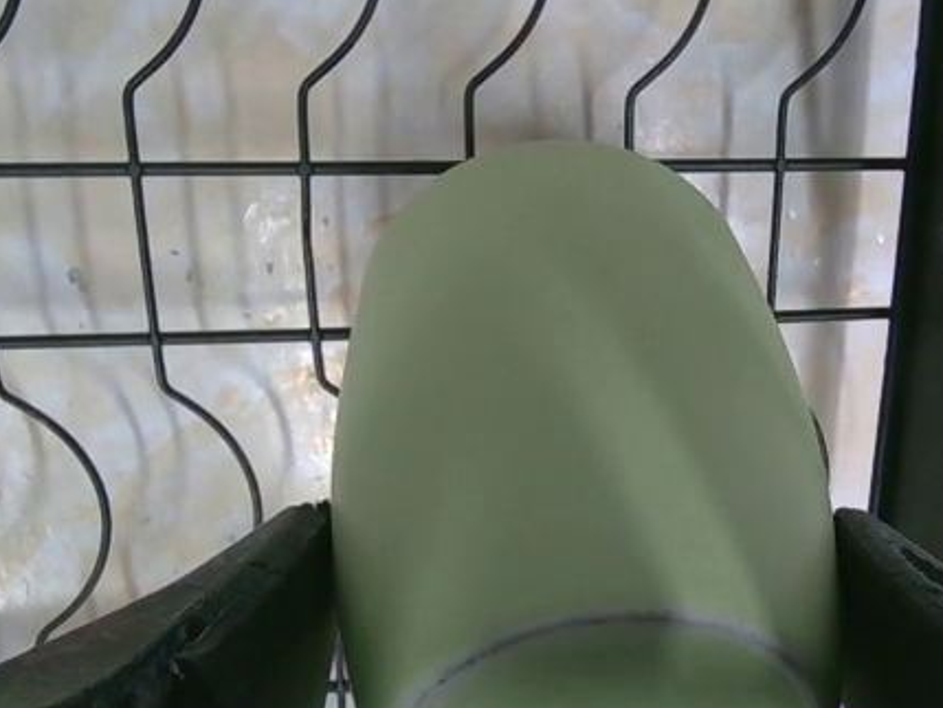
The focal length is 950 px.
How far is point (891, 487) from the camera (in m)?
0.24
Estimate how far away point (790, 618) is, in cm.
11.1
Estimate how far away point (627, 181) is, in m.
0.15
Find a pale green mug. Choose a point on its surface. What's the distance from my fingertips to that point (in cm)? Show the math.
Where the fingertips would meet: at (581, 518), depth ≈ 14.9 cm
Pale green mug: at (590, 601), depth ≈ 10.4 cm
Ahead = object depth - fingertip depth = 10.4 - 14.9 = -4.5 cm
Right of the fingertips ≈ 0.2 cm
Down from the fingertips ≈ 0.3 cm
Straight-line distance = √(ahead² + right² + down²) = √((-4.5)² + 0.2² + 0.3²) = 4.5 cm
